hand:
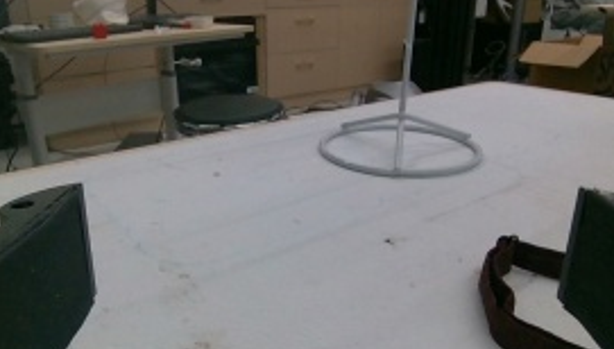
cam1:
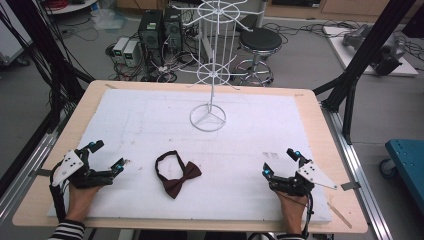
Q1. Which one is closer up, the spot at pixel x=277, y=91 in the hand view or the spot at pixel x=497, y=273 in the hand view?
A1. the spot at pixel x=497, y=273 in the hand view

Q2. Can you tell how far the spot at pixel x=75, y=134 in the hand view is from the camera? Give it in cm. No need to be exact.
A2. 244 centimeters

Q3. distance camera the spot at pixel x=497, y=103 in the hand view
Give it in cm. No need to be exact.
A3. 61 centimeters

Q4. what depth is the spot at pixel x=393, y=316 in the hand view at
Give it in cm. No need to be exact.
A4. 22 centimeters

